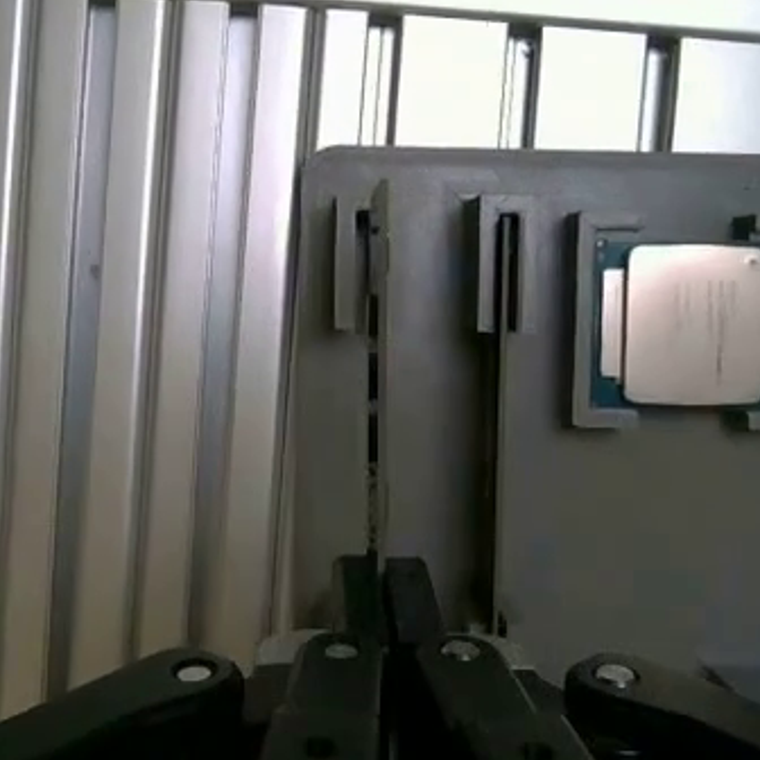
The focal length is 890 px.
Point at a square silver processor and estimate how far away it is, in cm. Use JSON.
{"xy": [697, 299], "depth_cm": 23.7}
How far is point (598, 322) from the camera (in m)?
0.241
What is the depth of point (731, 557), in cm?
25.1
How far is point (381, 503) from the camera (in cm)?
25.0
